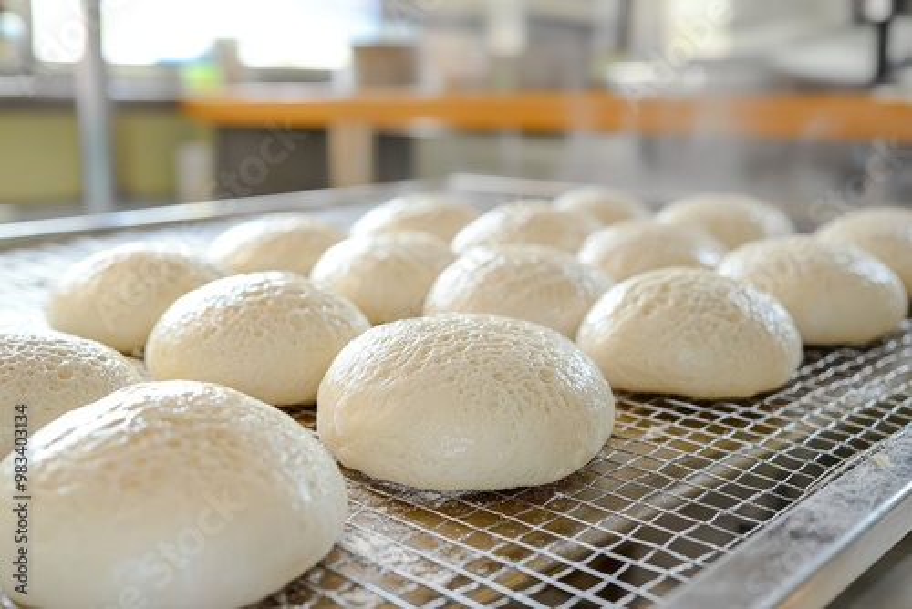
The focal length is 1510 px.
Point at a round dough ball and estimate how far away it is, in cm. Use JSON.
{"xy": [464, 405], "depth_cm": 49.7}
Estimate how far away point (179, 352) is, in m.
0.58
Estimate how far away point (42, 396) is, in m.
0.51
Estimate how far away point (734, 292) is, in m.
0.60
